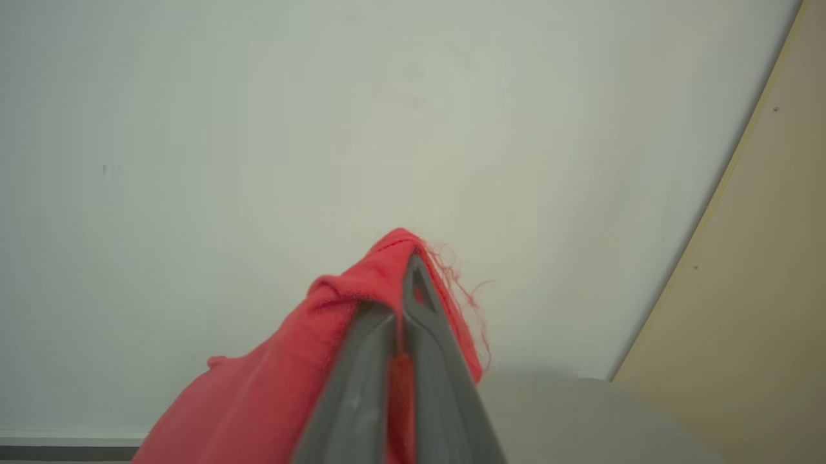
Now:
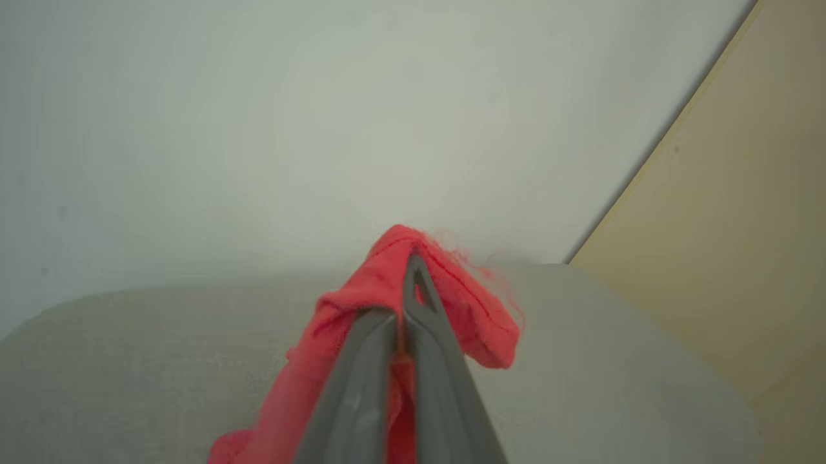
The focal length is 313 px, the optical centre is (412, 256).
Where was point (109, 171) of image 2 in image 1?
[241, 308]
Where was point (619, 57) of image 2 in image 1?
[583, 220]
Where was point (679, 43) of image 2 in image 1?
[633, 205]
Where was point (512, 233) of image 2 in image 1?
[521, 351]
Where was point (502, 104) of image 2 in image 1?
[495, 258]
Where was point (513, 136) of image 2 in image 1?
[508, 277]
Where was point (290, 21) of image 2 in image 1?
[356, 226]
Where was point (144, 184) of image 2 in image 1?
[259, 315]
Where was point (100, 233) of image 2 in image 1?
[224, 345]
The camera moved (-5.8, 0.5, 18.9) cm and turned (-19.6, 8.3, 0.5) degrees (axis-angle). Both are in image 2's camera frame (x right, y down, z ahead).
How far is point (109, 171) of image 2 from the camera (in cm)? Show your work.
Same point in image 1: (241, 308)
Lens distortion: too large to triangulate
Estimated depth ~ 33.7 cm
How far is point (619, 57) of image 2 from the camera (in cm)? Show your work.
Same point in image 1: (583, 220)
Lens distortion: too large to triangulate
Estimated depth ~ 49.9 cm
